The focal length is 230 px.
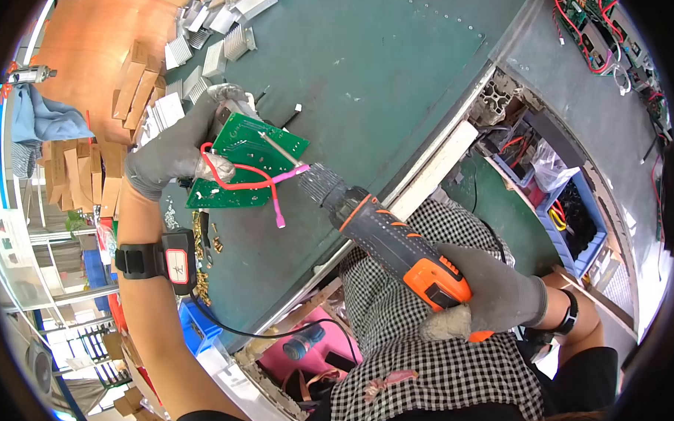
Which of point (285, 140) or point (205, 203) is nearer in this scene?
point (205, 203)

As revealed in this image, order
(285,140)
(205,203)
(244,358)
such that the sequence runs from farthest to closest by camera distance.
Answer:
(244,358) → (285,140) → (205,203)

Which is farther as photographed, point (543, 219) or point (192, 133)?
point (543, 219)

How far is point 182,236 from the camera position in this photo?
0.186 meters

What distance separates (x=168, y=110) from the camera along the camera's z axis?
0.375 m

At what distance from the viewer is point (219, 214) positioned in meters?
0.377

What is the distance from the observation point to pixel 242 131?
7.84 inches

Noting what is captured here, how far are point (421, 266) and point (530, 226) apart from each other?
981 mm

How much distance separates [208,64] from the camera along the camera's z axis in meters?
0.351

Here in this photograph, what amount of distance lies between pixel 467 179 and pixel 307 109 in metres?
0.832

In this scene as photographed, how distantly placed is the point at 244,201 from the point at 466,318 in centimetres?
28.6

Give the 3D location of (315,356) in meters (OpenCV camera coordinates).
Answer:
(-0.083, 0.601, 0.799)

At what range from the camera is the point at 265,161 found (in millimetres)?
258

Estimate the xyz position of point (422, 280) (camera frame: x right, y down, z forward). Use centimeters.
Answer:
(6.4, 5.3, 15.7)

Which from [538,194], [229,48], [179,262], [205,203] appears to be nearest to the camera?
[179,262]

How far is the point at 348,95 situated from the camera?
0.900 feet

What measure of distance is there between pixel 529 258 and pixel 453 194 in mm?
485

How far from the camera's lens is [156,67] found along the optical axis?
421 mm

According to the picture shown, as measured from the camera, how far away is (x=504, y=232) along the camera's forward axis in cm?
81.1

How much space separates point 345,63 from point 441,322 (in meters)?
0.325

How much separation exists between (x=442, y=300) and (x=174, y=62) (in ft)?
2.402

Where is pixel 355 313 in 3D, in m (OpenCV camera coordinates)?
(0.043, 0.233, 0.477)

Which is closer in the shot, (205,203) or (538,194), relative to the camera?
(205,203)
